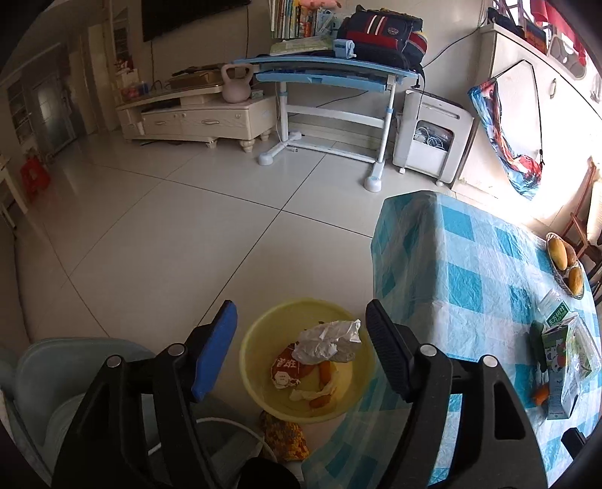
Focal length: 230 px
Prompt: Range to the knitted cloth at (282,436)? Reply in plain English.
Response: In this image, the depth of the knitted cloth at (282,436) is roughly 36.5 centimeters.

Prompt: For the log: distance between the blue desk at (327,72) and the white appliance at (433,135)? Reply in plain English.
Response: The 3D distance between the blue desk at (327,72) and the white appliance at (433,135) comes to 59.8 centimeters.

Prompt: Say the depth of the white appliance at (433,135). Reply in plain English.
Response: The distance from the camera to the white appliance at (433,135) is 92.5 centimeters.

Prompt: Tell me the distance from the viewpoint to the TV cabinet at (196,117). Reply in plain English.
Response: Measured from the camera, the TV cabinet at (196,117) is 119.2 centimeters away.

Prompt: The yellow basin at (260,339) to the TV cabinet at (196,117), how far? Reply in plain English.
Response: Between the yellow basin at (260,339) and the TV cabinet at (196,117), the distance is 137.9 centimeters.

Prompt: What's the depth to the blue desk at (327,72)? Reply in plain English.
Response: The blue desk at (327,72) appears at a camera distance of 75.8 centimeters.

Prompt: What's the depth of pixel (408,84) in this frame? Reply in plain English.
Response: The camera is separated from pixel (408,84) by 81.3 centimeters.

